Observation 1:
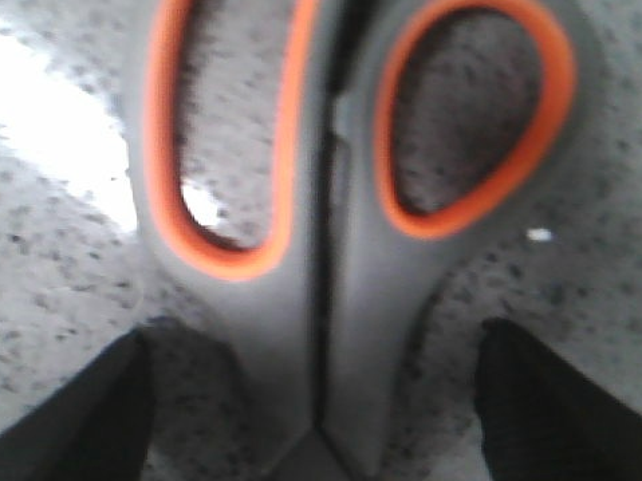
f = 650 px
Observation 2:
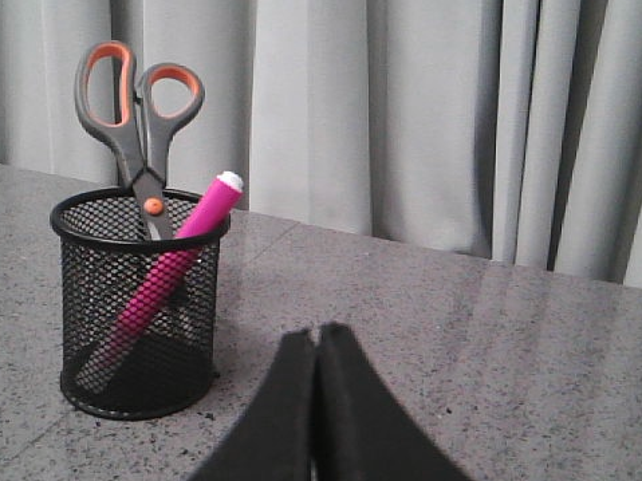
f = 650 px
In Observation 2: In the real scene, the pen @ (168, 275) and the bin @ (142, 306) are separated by 0.8 inches, point to point.
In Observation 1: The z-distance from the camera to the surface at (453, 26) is 4.6 inches.
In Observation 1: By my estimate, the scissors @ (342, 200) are 4.7 inches from the camera.
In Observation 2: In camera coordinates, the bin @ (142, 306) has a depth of 12.4 inches.
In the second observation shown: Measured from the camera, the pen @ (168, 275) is 12.4 inches away.
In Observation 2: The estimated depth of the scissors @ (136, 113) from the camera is 15.6 inches.
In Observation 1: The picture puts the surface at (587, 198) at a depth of 4.9 inches.
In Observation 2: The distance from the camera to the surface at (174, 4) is 24.9 inches.
